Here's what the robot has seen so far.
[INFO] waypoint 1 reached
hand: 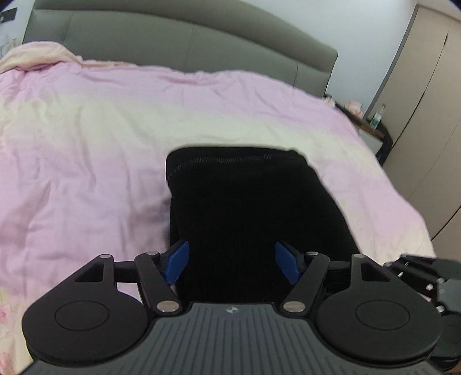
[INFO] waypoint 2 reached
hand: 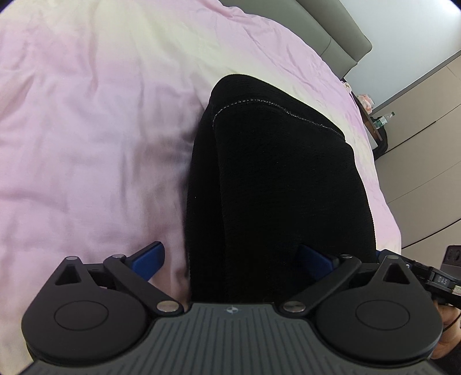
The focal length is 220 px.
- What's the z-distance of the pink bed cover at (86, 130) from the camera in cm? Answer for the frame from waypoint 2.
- 14.0 centimetres.
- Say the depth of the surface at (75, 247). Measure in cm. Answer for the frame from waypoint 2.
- 10.7 centimetres.
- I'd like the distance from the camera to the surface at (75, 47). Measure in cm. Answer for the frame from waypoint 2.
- 15.0 centimetres.
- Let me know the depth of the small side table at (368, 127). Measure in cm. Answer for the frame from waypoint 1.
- 121.6 centimetres.
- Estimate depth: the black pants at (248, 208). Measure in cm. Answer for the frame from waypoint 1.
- 21.7 centimetres.
